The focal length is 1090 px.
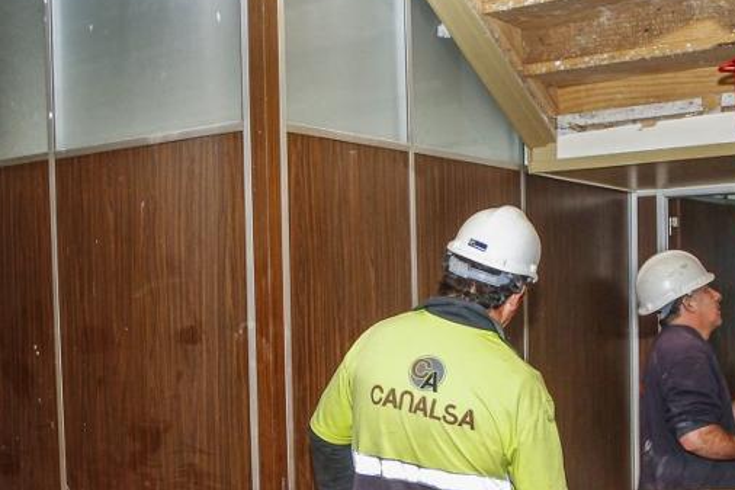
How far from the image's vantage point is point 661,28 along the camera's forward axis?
11.1ft

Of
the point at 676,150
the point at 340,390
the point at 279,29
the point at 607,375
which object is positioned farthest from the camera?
the point at 607,375

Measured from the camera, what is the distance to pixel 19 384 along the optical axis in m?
3.81

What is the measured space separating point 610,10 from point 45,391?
222 centimetres

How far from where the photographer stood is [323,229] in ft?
10.7

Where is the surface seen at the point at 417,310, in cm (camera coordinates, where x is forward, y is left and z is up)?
(241, -11, -15)

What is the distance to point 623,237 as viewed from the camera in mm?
4866

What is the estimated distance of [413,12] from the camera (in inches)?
146

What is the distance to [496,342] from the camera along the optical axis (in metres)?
2.33

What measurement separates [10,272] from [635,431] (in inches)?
109

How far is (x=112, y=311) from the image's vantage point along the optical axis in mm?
3474

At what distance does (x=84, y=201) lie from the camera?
11.8ft

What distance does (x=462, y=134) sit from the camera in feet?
12.7

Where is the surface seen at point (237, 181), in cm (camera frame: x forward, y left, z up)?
(316, 37, 17)

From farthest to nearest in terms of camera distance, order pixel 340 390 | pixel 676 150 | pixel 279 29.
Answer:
pixel 676 150, pixel 279 29, pixel 340 390

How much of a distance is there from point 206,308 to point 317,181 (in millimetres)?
495

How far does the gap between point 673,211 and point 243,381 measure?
101 inches

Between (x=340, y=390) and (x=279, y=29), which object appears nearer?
(x=340, y=390)

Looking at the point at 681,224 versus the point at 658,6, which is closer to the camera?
the point at 658,6

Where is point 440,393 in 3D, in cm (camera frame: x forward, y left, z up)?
(226, -15, -31)

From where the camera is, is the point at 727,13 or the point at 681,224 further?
the point at 681,224

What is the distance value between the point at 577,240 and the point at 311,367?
5.72 feet

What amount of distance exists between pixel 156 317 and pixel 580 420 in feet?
6.42
